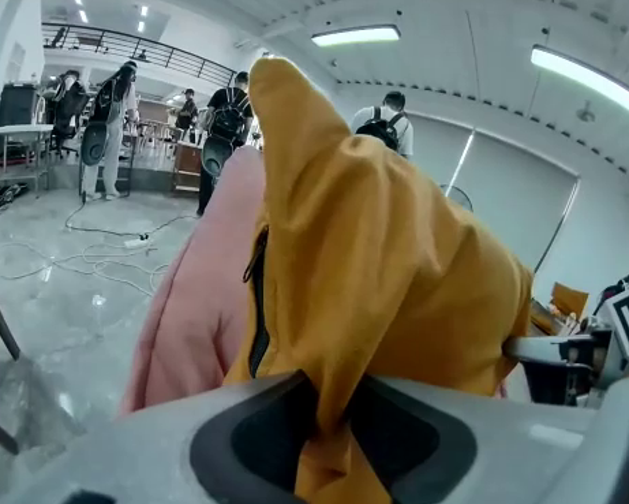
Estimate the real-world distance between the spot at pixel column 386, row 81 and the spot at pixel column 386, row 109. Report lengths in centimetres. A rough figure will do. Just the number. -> 265
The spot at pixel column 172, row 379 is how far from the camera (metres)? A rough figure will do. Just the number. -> 0.18
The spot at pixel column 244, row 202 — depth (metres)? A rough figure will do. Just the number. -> 0.28
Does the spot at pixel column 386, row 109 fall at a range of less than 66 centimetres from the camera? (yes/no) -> no
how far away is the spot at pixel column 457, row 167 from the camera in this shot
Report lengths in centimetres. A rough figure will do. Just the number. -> 277
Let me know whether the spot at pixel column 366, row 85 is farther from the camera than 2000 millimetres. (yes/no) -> yes
